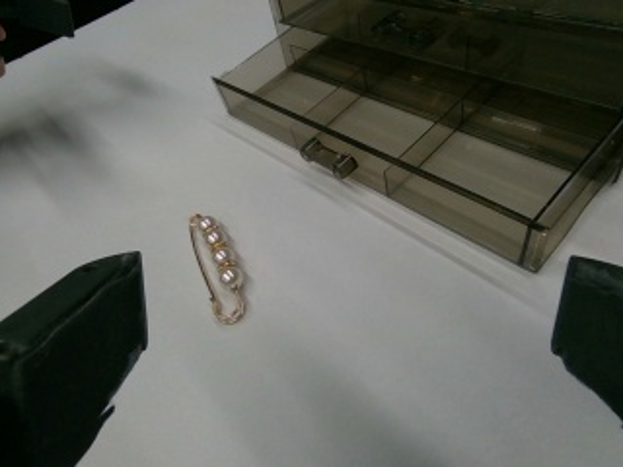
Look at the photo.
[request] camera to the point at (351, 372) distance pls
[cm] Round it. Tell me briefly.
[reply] Roughly 17 cm.
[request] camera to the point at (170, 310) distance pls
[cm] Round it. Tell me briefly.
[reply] Roughly 21 cm.
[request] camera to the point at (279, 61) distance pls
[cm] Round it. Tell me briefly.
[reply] Roughly 31 cm.
